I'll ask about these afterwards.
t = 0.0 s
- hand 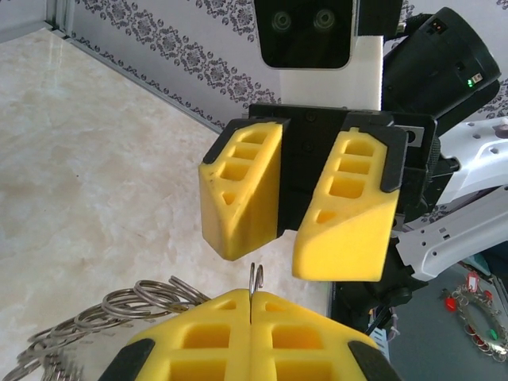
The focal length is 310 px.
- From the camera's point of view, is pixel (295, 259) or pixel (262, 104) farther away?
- Pixel (262, 104)
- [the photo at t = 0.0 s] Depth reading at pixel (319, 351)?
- 6.1 centimeters
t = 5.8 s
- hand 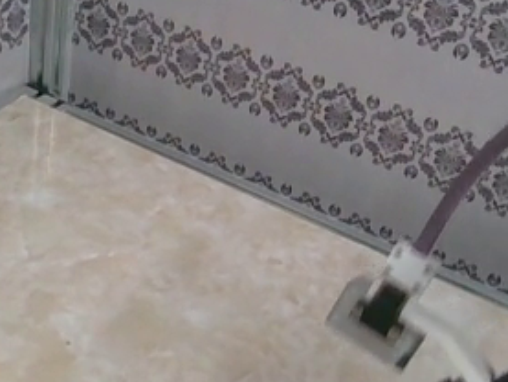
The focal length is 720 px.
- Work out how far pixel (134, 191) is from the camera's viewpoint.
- 70.0 centimeters
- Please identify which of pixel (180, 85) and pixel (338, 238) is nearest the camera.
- Pixel (338, 238)
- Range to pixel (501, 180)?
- 71.9 centimeters
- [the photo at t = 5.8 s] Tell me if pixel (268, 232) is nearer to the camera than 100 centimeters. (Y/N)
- Y
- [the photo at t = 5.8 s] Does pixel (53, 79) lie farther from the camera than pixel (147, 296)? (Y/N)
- Y
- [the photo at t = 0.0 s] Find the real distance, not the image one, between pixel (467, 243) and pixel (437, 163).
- 20.9 centimeters
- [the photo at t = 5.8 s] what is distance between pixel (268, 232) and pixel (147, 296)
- 15.6 centimeters
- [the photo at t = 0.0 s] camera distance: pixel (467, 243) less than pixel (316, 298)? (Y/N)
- Y
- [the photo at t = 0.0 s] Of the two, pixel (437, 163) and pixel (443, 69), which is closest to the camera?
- Pixel (443, 69)
